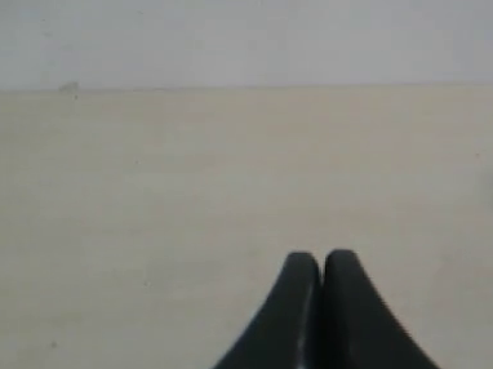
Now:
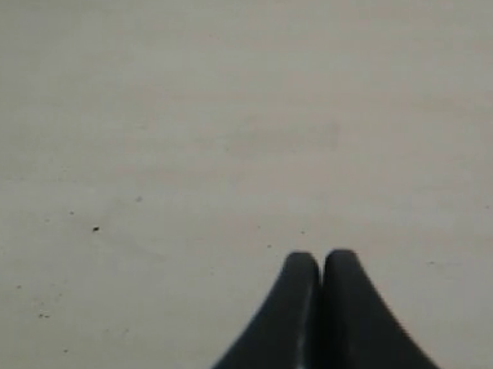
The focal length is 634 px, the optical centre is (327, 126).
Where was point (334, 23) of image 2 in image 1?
[250, 142]
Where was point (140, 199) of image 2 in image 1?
[53, 344]
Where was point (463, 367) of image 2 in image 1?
out of view
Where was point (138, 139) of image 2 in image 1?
[53, 279]
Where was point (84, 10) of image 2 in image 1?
out of view
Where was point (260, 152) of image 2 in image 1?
[177, 283]
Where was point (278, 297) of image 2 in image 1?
on the gripper
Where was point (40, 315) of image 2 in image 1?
out of view
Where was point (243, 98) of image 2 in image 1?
[160, 226]
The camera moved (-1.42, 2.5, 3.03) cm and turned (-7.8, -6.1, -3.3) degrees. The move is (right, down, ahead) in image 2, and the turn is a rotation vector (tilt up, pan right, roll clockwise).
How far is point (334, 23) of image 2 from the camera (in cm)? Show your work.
In image 1: (250, 142)
Lens distortion: small
Corrected for the turn = (250, 142) rotated by (7.8, 6.1, 3.3) degrees = (319, 53)
Disparity in y = 53 − 23 = 30 px
Pixels from centre = 53 − 126 = -73 px
Depth = (focal length × move down − pixels from centre × move ahead) / disparity = (634 × 2.5 − (-73) × 3.03) / 30 = (1585 − (-221.19)) / 30 = 1806.19 / 30 = 60.2 cm
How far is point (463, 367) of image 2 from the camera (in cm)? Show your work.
In image 1: out of view, so can't triangulate
Estimated depth ≈ 30.0 cm
